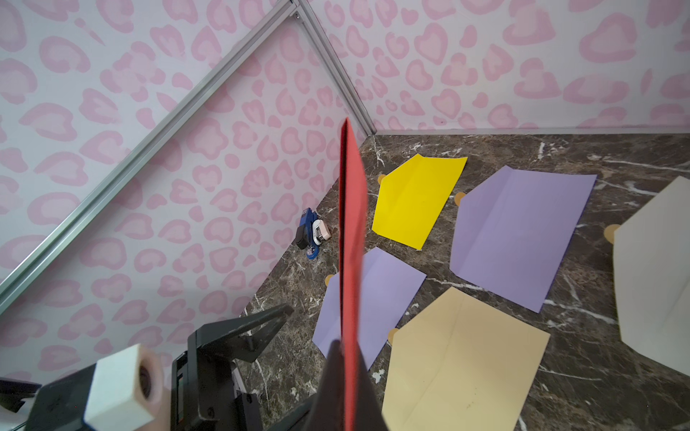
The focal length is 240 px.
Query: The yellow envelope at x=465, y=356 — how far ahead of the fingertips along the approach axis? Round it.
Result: 16 cm.
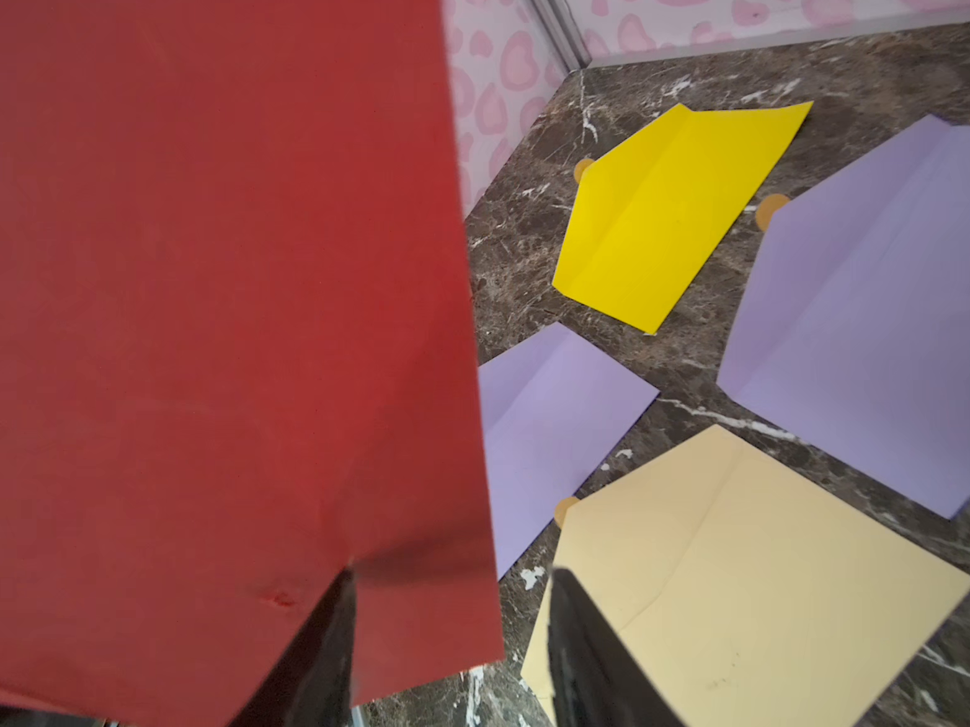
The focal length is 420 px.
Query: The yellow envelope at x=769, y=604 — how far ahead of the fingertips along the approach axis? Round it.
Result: 9 cm.
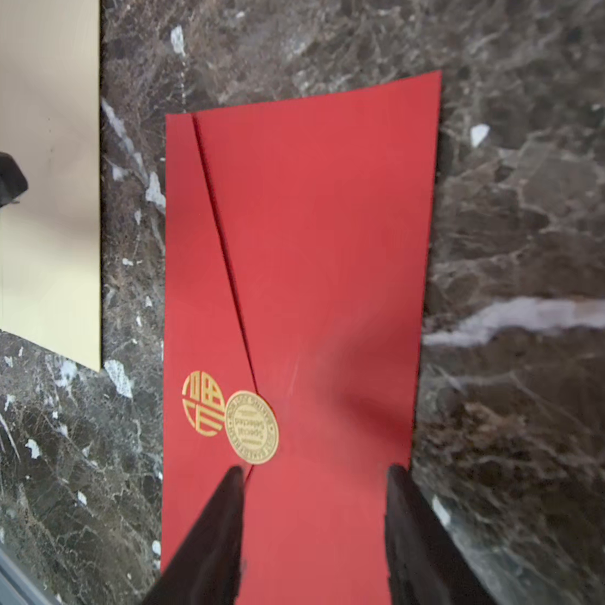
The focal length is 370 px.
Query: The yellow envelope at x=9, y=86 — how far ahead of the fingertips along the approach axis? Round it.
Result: 17 cm.
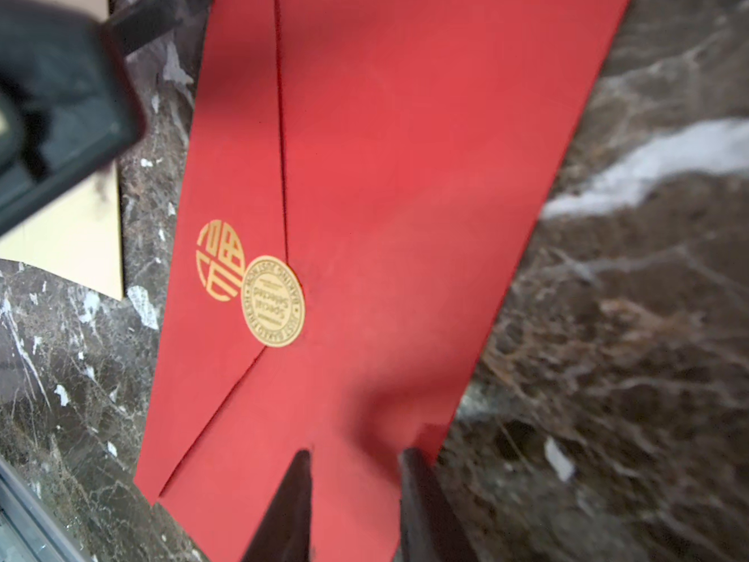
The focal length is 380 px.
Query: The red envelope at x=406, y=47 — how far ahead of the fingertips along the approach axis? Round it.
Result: 3 cm.
